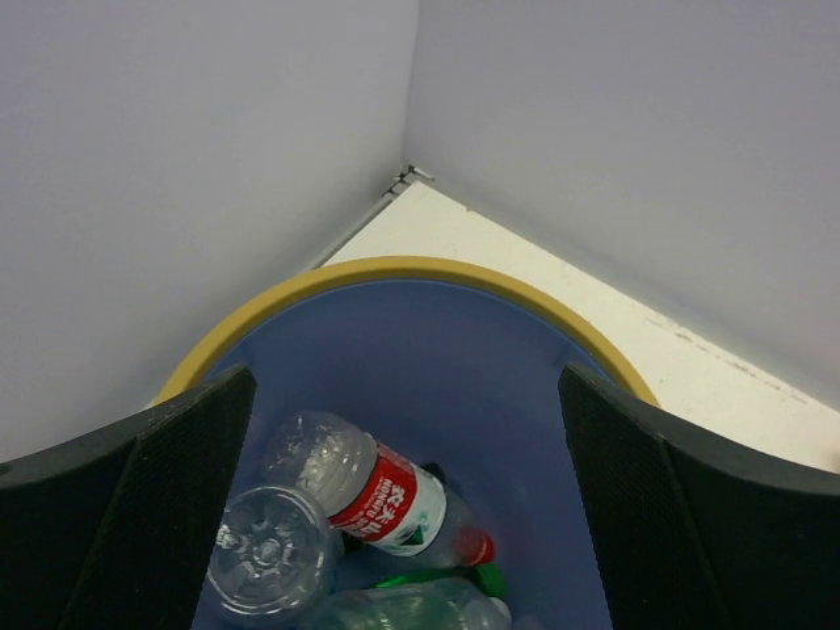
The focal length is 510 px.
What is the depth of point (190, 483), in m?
0.115
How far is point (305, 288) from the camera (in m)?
0.276
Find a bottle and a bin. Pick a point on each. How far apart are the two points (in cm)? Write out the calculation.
Bottle: at (377, 498), depth ≈ 31.8 cm
Bin: at (441, 355), depth ≈ 35.0 cm
Offset in the image plane ≈ 9.6 cm
Depth offset = 35.0 - 31.8 = 3.2 cm
Straight-line distance = √(offset in the image plane² + depth offset²) = √(9.6² + 3.2²) = 10.1 cm
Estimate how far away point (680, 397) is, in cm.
59.1
